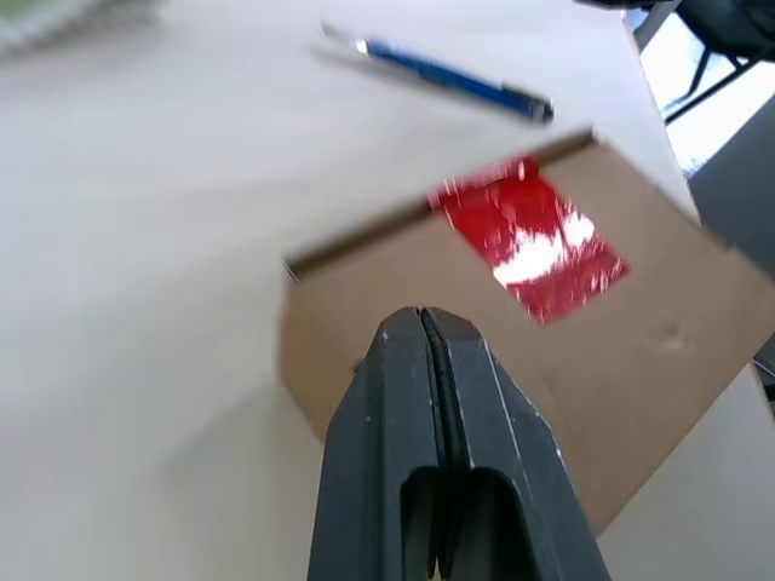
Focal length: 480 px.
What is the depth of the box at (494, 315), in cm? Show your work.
Physical span ~ 9.3 cm
Opposite edges: (380, 220), (664, 457)
Span in pixels = sqrt((664 - 380)**2 + (457 - 220)**2) = 370 px
Depth = focal length * physical span / span in pixels = 480 * 9.3 / 370 = 12.1 cm
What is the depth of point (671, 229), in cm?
16.4
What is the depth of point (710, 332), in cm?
14.0
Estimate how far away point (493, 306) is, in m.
0.126
